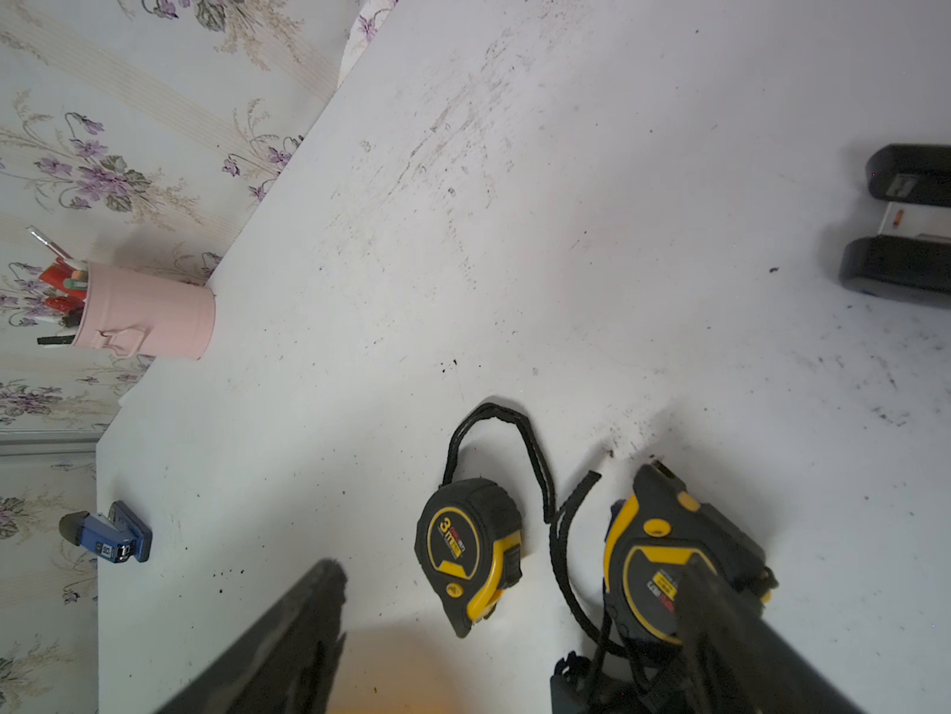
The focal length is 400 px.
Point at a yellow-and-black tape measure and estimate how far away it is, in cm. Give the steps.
Position in the image: (468, 529)
Opposite edges: (428, 500), (521, 537)
Apparent span = sqrt((521 - 428)**2 + (537 - 500)**2) = 100 px
True span ~ 5.7 cm
Distance = focal length * true span / apparent span = 400 * 5.7 / 100 = 22.8 cm
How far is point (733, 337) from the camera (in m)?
0.192
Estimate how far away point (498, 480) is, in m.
0.252
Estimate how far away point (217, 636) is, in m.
0.410
